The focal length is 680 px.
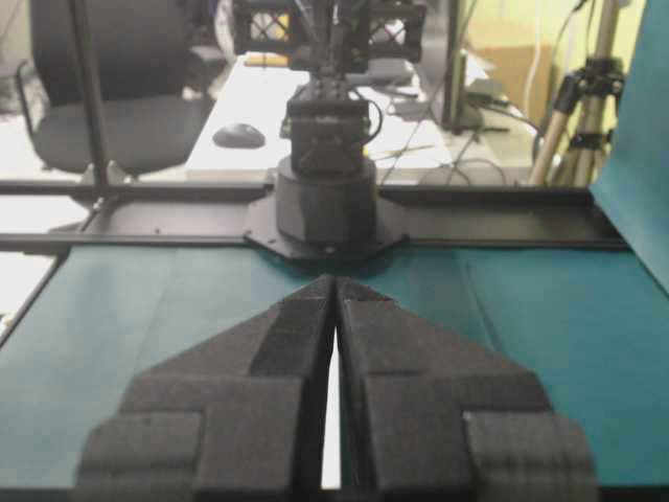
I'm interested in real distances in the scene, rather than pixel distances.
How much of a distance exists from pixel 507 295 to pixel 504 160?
19.68 inches

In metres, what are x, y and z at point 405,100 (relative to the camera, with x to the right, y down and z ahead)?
(0.142, -0.304, 1.293)

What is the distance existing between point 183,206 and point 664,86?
1.631ft

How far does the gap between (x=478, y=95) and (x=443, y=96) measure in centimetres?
14.7

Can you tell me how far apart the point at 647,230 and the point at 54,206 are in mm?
646

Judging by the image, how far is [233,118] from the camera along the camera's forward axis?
115.6 centimetres

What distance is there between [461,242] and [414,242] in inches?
1.90

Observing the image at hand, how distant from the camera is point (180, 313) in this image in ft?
1.928

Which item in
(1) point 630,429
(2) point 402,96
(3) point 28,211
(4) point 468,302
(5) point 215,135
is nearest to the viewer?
(1) point 630,429

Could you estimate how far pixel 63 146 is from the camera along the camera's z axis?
1504 mm

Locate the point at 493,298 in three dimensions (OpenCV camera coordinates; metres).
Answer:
(0.144, 0.033, 0.598)

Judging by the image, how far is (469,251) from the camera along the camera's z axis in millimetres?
672

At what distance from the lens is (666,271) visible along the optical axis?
60.9cm

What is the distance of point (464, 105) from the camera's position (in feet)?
4.093

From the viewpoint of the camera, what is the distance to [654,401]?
0.486 metres

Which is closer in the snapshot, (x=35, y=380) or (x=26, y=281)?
(x=35, y=380)

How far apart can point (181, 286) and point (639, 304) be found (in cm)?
41.2

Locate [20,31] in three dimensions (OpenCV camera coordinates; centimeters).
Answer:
(-113.4, -83.7, 248.1)

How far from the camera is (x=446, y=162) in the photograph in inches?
40.33

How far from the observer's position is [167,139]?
157.8 centimetres

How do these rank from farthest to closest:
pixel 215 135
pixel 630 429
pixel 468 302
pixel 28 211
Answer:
pixel 215 135
pixel 28 211
pixel 468 302
pixel 630 429

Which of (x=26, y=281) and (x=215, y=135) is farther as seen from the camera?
(x=215, y=135)

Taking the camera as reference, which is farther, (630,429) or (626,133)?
(626,133)
